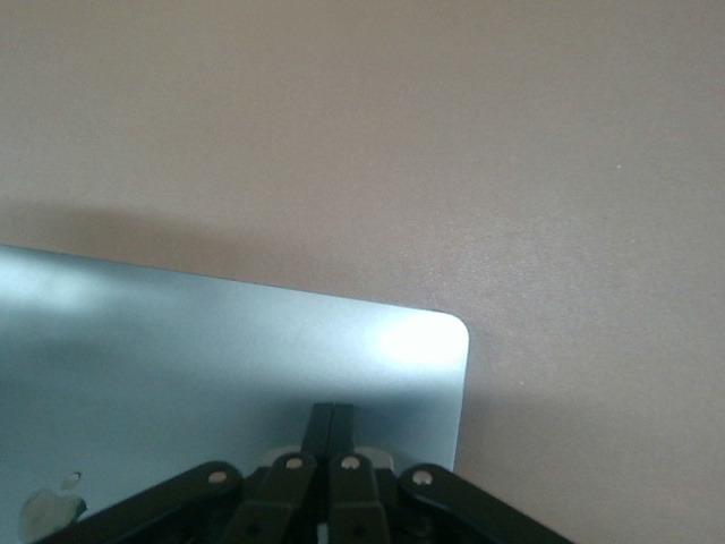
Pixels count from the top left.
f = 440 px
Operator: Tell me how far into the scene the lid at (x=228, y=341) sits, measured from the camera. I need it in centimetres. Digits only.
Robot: 17.8
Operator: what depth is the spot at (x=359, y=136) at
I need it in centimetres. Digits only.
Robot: 19.6
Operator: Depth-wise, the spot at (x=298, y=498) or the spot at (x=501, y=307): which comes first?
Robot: spot at (x=298, y=498)
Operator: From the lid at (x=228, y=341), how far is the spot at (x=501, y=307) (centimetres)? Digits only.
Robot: 11.0
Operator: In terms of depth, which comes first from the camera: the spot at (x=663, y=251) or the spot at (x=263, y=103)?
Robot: spot at (x=663, y=251)
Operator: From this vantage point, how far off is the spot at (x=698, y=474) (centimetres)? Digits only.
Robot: 15.3
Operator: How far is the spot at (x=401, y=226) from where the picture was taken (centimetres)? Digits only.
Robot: 18.6
